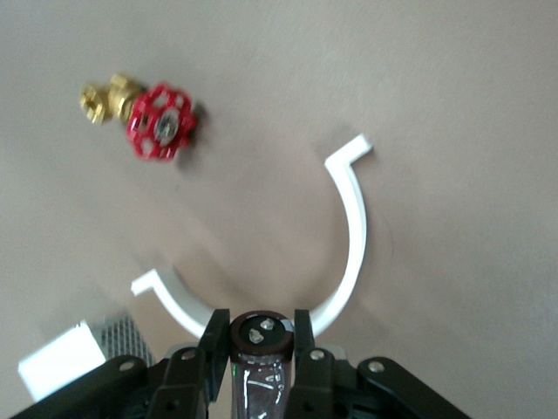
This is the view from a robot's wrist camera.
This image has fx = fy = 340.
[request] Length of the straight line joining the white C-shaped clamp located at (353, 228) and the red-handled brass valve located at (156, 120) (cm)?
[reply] approx. 13.5 cm
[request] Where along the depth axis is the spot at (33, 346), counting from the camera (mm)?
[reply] approx. 332 mm
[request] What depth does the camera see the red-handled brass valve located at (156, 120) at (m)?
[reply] approx. 0.207 m
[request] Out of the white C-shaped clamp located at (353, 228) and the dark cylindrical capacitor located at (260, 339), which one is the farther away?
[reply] the white C-shaped clamp
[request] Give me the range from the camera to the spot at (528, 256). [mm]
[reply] approx. 189 mm
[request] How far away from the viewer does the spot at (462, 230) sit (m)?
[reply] approx. 0.198 m
